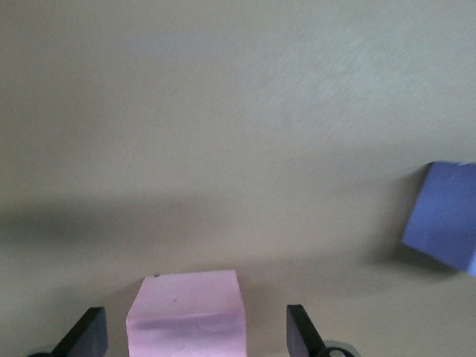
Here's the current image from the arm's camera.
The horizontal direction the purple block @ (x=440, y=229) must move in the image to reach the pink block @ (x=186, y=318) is left.
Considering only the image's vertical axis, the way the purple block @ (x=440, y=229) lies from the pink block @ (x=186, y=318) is up.
